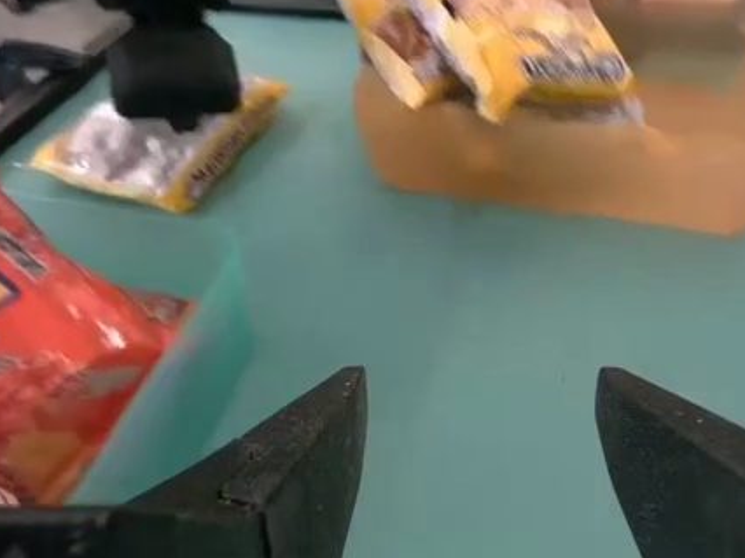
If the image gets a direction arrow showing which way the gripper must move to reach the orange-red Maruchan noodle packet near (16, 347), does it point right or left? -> left
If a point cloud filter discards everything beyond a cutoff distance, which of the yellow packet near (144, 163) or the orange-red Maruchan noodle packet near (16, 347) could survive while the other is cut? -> the orange-red Maruchan noodle packet
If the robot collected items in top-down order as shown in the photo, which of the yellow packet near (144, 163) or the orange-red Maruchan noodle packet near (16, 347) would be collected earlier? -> the yellow packet
